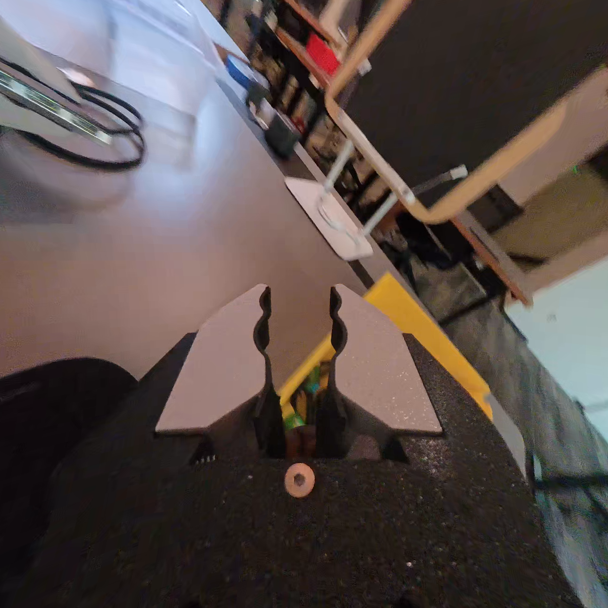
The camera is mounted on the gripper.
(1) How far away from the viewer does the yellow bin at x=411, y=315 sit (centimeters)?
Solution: 37.0
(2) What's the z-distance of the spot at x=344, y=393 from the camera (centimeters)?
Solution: 7.2
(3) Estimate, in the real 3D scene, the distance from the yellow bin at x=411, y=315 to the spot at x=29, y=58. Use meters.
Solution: 0.453
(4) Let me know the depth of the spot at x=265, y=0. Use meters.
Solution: 0.775
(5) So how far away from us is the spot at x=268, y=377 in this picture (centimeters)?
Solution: 7.6
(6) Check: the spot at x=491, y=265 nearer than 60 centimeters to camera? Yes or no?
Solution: No.
